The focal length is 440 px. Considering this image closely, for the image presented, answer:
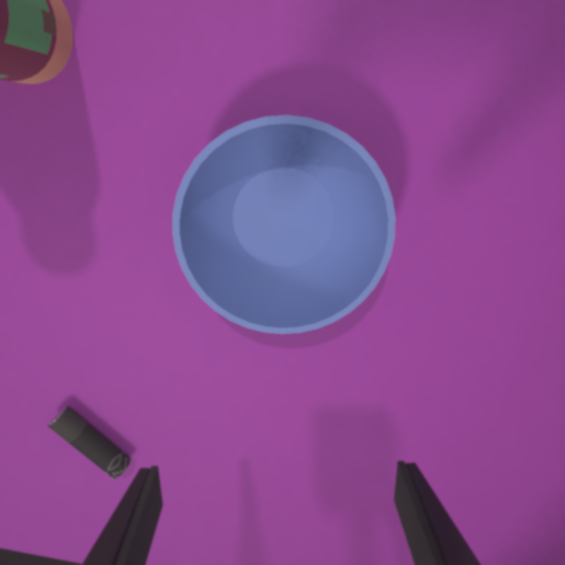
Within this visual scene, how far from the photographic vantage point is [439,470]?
0.905ft

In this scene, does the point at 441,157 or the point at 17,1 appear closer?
the point at 17,1

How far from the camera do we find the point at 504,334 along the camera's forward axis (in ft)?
0.796

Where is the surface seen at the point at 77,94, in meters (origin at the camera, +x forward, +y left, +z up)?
(0.198, 0.092, 0.085)

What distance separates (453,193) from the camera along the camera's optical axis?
0.215 metres

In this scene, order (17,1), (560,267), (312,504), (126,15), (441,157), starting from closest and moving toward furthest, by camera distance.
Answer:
(17,1)
(126,15)
(441,157)
(560,267)
(312,504)

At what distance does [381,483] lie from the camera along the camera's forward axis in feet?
0.916

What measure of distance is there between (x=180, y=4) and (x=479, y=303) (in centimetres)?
20.3

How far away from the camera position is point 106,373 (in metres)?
0.249

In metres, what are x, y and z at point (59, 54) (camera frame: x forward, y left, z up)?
(0.183, 0.093, 0.095)

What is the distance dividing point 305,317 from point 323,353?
0.154 feet

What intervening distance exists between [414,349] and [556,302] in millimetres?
79

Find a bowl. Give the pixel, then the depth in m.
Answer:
[284,224], 0.215 m

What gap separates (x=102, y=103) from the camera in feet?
0.653

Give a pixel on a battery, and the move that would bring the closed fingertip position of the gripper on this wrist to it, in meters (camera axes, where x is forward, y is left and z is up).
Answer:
(90, 442), offset (0.127, 0.108, -0.035)

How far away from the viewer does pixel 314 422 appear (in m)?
0.262

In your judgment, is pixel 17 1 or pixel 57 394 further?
pixel 57 394

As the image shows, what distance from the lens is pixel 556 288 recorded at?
0.233 meters

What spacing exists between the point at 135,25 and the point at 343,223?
0.126 meters
